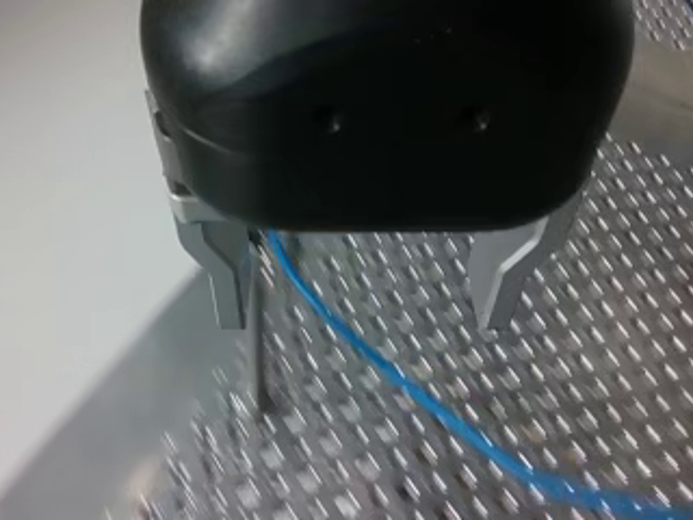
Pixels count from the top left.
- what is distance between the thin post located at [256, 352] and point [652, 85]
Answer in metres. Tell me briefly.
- Roughly 0.383 metres.
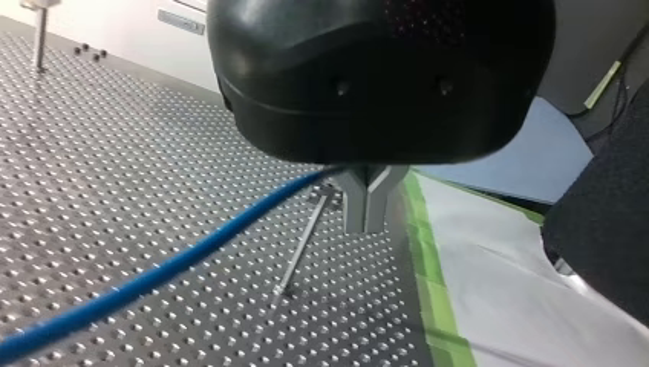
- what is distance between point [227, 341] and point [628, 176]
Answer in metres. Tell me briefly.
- Roughly 0.683 metres.
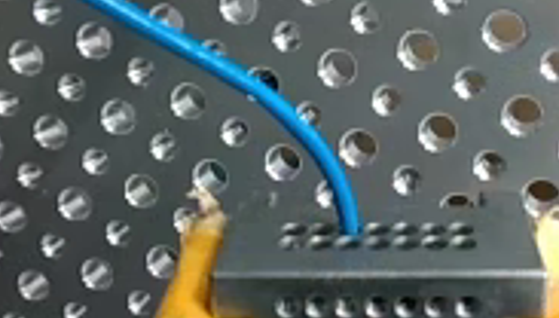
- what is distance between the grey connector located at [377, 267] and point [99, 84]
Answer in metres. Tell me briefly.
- Roughly 0.146 metres.
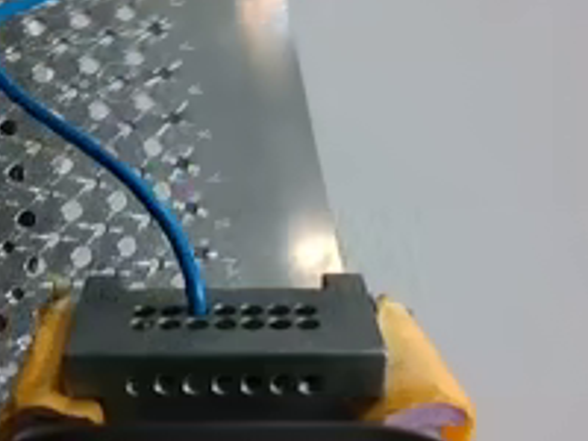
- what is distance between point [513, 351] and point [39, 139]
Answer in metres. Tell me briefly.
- Roughly 0.241 metres.
